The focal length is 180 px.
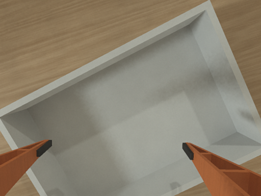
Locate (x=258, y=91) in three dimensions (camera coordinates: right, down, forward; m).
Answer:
(0.151, -0.008, 0.211)

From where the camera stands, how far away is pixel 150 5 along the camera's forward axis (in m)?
0.199

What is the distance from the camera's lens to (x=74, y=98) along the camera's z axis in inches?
8.16

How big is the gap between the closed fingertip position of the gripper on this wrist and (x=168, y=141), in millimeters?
88

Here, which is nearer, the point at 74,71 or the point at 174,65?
the point at 74,71

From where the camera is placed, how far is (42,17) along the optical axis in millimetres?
199

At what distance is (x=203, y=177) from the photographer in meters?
0.111

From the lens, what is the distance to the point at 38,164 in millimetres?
184

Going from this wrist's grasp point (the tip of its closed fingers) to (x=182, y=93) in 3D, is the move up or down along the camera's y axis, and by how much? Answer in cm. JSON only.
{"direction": "up", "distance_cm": 4.4}

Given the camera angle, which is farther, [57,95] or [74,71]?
[57,95]

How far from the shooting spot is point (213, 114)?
0.691 feet

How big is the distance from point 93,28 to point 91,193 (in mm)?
198

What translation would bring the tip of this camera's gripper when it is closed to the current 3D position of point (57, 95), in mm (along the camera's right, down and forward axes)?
(-73, -41, 58)

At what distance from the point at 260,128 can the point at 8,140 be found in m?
0.236

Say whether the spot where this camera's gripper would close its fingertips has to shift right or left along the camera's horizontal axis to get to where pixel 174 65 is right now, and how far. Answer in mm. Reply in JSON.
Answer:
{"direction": "right", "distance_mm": 61}

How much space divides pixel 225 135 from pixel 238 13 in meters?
0.141

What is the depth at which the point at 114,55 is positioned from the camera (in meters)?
0.158

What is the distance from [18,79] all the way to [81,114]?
3.26 inches

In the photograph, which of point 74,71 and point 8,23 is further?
point 8,23

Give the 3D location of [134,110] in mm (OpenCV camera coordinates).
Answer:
(5, 15, 210)

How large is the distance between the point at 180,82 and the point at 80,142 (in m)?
0.138

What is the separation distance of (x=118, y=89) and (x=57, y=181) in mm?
122

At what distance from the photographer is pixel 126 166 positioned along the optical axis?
21.8 centimetres

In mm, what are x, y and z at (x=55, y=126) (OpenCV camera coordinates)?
(-89, 33, 211)

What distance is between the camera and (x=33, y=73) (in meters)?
0.206
